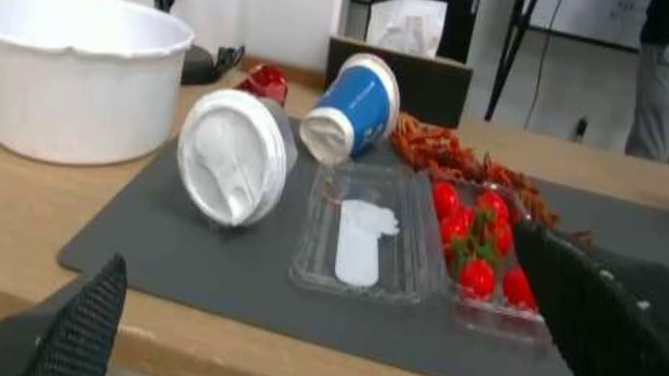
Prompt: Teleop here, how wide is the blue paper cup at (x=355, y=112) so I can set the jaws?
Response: To fit around the blue paper cup at (x=355, y=112), the fingers should spread 9.0 centimetres.

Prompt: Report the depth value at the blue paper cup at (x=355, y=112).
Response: The blue paper cup at (x=355, y=112) sits 53.8 centimetres from the camera.

